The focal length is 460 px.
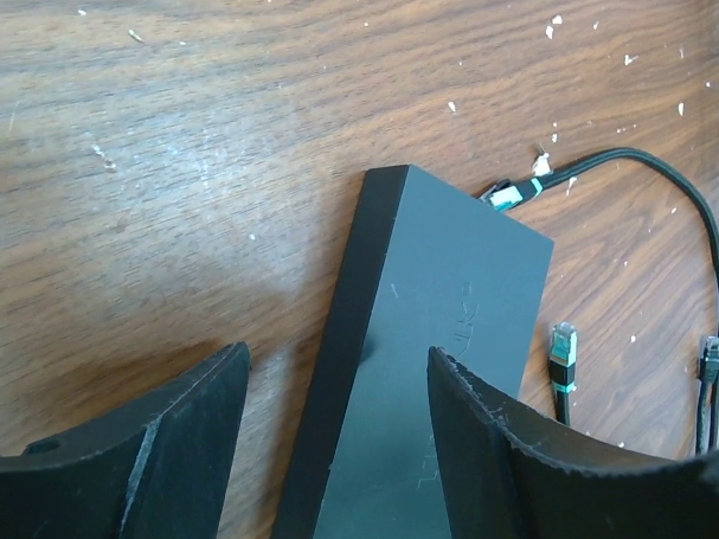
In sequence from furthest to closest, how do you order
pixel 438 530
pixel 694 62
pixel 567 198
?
pixel 694 62, pixel 567 198, pixel 438 530

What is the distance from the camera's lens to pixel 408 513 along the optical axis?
17.8cm

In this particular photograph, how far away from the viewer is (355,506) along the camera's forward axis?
163mm

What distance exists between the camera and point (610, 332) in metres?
0.318

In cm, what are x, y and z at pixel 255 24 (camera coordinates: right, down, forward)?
(-3.4, -8.0, 15.2)

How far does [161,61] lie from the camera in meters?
0.137

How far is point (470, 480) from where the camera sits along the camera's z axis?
0.091 metres

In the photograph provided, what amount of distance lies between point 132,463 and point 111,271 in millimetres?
79

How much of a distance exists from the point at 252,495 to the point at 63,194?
11.9 centimetres

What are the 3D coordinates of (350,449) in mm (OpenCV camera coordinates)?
(-3, 63, 159)

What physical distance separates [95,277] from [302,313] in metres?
0.069

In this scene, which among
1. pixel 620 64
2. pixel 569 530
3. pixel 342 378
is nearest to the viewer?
pixel 569 530

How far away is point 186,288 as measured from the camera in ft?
0.482

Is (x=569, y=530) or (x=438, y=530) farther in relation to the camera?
(x=438, y=530)

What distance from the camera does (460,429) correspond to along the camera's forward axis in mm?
100

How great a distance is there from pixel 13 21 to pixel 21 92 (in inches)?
0.66

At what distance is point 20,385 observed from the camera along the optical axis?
0.404 ft

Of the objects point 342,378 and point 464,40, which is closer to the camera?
point 342,378

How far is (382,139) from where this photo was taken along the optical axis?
18.7cm

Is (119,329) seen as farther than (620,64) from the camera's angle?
No

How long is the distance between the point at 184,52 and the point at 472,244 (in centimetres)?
12.2

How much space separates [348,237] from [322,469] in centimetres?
8.5

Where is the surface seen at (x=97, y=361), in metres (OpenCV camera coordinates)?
(-0.077, 0.027, 0.134)
